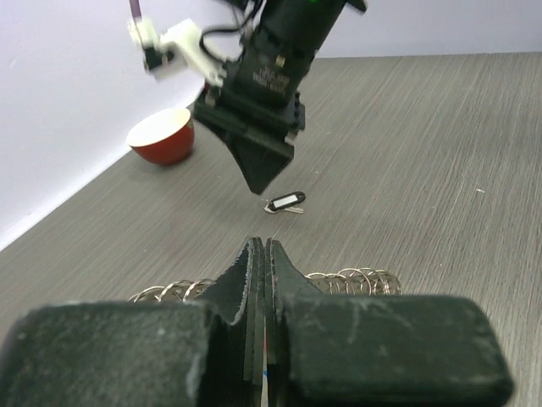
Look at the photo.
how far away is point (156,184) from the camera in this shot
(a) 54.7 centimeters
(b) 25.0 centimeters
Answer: a
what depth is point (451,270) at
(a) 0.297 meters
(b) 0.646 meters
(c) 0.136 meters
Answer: a
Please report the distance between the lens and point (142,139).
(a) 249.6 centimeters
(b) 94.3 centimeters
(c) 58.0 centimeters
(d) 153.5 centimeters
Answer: c
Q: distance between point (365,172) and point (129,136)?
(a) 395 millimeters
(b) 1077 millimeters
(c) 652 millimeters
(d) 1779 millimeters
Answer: a
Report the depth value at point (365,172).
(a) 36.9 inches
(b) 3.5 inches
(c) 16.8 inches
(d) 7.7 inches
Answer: c
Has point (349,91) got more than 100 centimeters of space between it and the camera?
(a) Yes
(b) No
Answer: b
